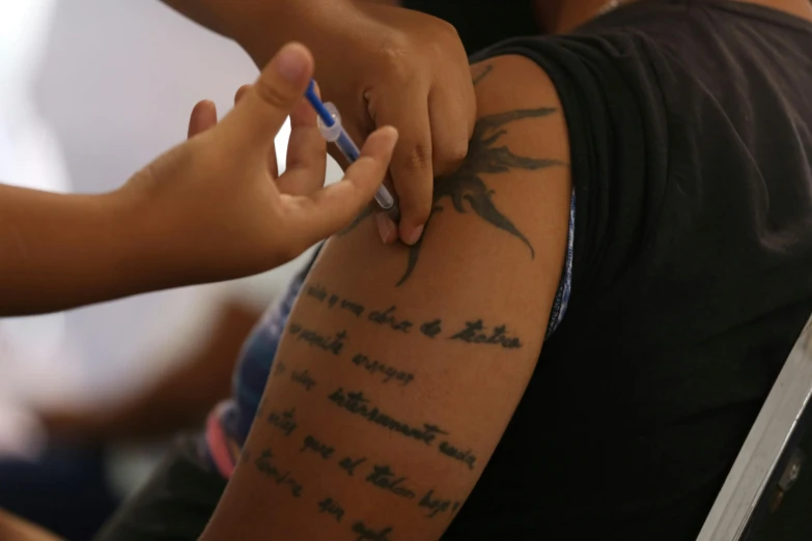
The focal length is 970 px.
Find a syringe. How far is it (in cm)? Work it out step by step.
Position in the image: (345, 144)
Edge pixels: (307, 87), (398, 220)
Apparent span = √((398 − 307)² + (220 − 87)²) = 161 px
Real span ≈ 7.5 cm
Depth = focal length × real span ÷ apparent span = 970 × 7.5 ÷ 161 = 45.2 cm
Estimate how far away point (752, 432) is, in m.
0.50
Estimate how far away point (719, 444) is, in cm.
51.8
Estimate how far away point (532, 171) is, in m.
0.49
